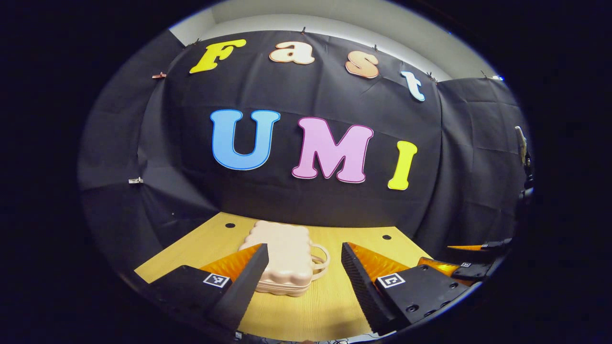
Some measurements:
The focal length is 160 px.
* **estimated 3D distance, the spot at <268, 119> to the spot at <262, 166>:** 25cm.
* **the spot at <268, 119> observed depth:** 65cm.
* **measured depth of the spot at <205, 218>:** 74cm.
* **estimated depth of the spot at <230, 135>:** 64cm.
